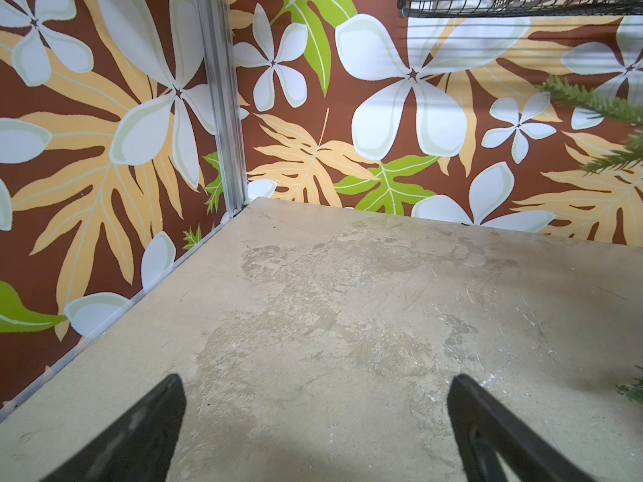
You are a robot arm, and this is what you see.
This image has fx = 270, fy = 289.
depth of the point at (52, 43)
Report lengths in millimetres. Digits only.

241

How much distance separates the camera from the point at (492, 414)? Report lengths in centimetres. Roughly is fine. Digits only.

7

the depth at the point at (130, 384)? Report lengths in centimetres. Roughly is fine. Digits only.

23

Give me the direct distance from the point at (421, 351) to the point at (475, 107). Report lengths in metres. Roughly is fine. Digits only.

0.36

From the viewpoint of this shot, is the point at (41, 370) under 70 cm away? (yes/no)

Yes.

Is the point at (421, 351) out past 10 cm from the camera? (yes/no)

Yes.

